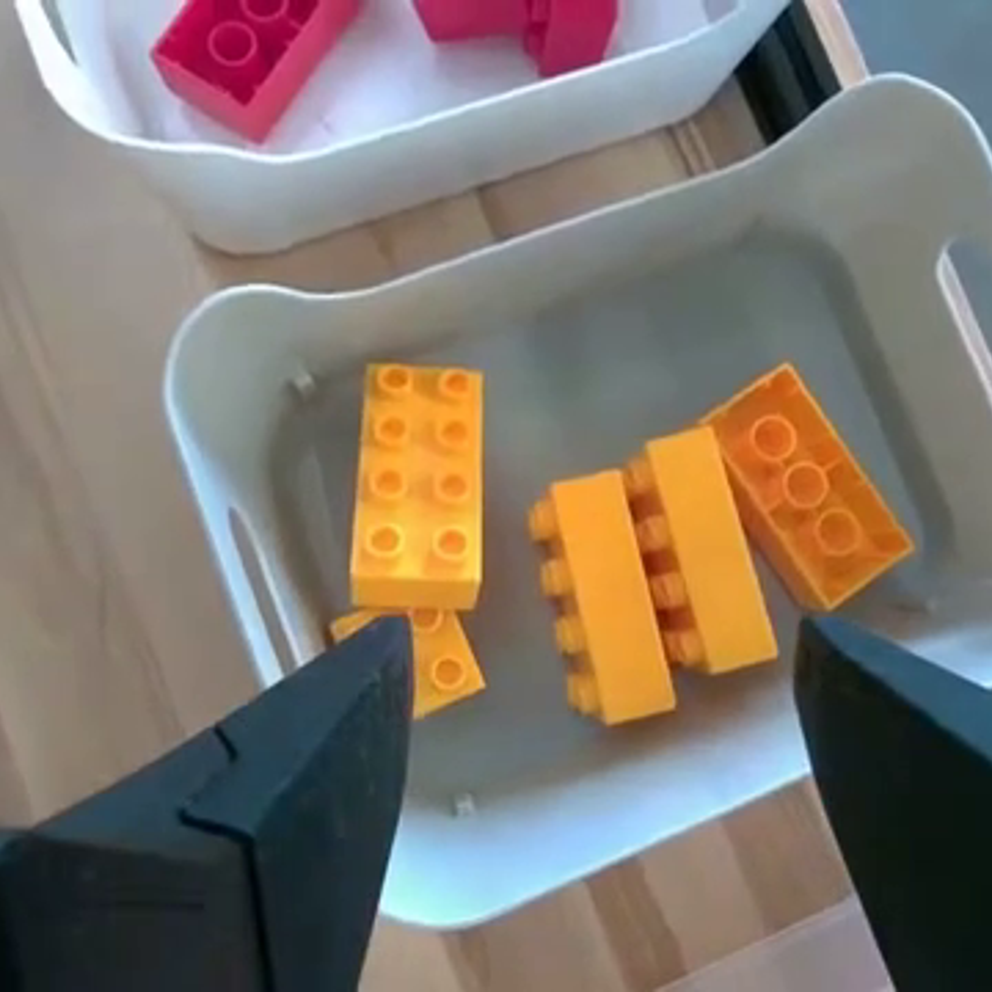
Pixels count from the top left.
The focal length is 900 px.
Tell me whether the orange block seen at column 447, row 673 or the red block seen at column 241, row 50 is closer to the end effector's fingertips. Answer in a sentence. Between the orange block seen at column 447, row 673 and the red block seen at column 241, row 50, my fingertips are closest to the orange block.
Work out how far left or right the yellow-orange block seen at column 817, row 513 is from the claw. (in cm) Answer in a sentence. The lateral shift required before the jaws line up with the yellow-orange block seen at column 817, row 513 is 7.2 centimeters right.
If we only count the gripper's forward direction, how far is the small yellow-orange plastic brick seen at column 582, row 527 from the fingertips (cm)? Answer in a sentence. The remaining forward travel before the fingers are even with the small yellow-orange plastic brick seen at column 582, row 527 is 12.1 centimeters.
find the forward offset of the yellow-orange block seen at column 817, row 513 from the fingertips along the approach axis
(in cm) Answer in a sentence. For the fingertips to be even with the yellow-orange block seen at column 817, row 513, the arm must advance 14.2 centimeters.
